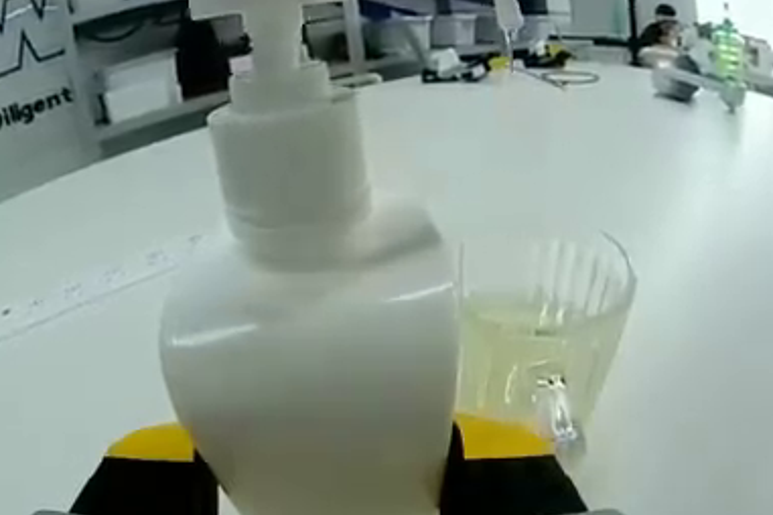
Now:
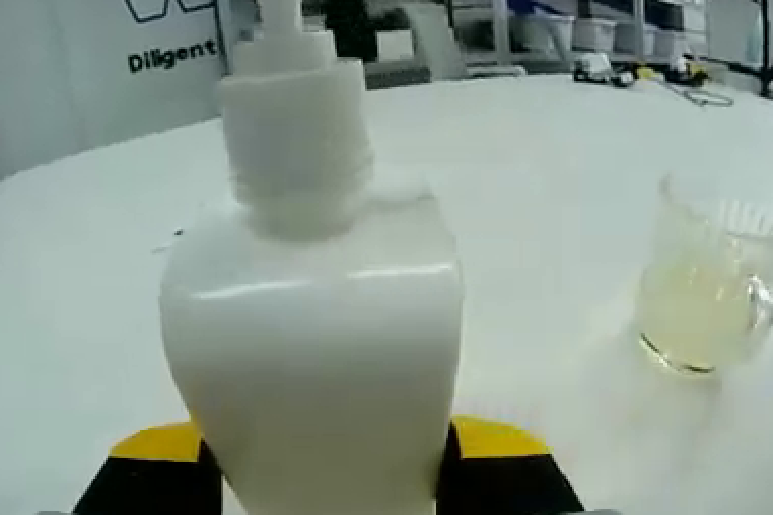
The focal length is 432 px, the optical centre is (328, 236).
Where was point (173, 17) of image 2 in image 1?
[28, 68]
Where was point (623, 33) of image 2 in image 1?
[485, 25]
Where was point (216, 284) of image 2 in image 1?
moved
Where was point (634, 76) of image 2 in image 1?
[486, 67]
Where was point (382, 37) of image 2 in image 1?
[235, 63]
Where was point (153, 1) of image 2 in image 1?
[7, 53]
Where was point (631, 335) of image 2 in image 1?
hidden
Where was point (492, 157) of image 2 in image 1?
hidden
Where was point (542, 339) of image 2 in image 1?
hidden
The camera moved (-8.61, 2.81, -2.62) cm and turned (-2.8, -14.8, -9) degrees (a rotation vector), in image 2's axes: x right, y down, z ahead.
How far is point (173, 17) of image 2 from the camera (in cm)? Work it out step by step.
Same point in image 1: (28, 68)
Lens distortion: too large to triangulate
Depth by eye: about 220.5 cm
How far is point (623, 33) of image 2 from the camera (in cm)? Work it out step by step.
Same point in image 1: (485, 25)
Lens distortion: too large to triangulate
Depth by eye: about 259.8 cm
